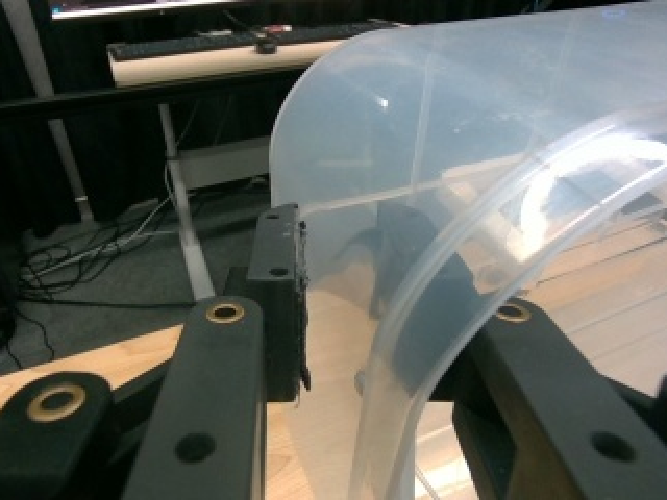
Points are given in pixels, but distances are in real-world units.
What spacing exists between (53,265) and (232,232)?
0.701 m

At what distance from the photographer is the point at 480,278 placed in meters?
0.073

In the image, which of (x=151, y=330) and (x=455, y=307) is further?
(x=151, y=330)

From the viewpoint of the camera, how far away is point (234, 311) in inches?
2.95

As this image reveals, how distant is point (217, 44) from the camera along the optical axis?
4.370 ft

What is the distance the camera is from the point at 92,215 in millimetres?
1935

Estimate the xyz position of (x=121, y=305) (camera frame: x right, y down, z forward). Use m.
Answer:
(-0.717, 0.187, 1.489)

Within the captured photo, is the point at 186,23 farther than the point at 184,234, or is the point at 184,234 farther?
the point at 184,234

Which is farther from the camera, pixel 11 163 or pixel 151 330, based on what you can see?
pixel 11 163

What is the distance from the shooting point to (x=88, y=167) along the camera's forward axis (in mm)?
1798

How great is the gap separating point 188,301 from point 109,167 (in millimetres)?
765

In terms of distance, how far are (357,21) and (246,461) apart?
1851 millimetres

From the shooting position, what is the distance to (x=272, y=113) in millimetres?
1990

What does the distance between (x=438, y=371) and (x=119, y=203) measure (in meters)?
2.110

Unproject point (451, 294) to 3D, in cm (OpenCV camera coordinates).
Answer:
(1.9, 0.7, 7.6)

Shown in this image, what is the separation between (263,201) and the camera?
2137mm

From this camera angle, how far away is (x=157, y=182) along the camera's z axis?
1994 mm

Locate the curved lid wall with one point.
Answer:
[490, 157]
